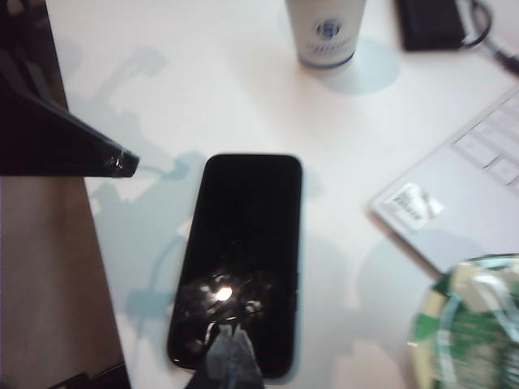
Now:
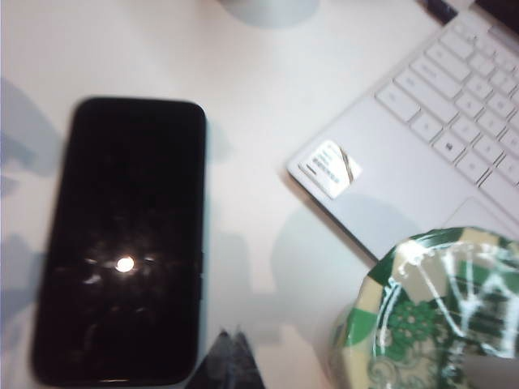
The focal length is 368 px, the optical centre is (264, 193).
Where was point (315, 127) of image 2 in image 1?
[397, 172]
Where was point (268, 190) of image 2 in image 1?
[354, 225]
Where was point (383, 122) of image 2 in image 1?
[462, 168]
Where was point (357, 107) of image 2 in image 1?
[436, 154]
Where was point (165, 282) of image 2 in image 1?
[268, 295]
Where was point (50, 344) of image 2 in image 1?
[183, 334]
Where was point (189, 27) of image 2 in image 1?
[290, 93]
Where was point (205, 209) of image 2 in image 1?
[300, 239]
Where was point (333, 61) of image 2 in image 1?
[414, 115]
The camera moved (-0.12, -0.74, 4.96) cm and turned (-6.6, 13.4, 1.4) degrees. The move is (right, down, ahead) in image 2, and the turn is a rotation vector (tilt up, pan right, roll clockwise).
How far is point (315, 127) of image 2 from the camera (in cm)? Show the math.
In image 1: (397, 172)
Lens distortion: small
Corrected for the turn = (397, 172) rotated by (6.6, -13.4, -1.4) degrees = (306, 129)
Disparity in x = 306 - 315 = -9 px, too small to triangulate
Depth by eye ≈ 24.6 cm
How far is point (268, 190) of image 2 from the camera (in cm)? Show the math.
In image 1: (354, 225)
Lens distortion: small
Corrected for the turn = (354, 225) rotated by (6.6, -13.4, -1.4) degrees = (266, 181)
Disparity in y = 181 - 190 = -9 px, too small to triangulate
Depth by eye ≈ 22.8 cm
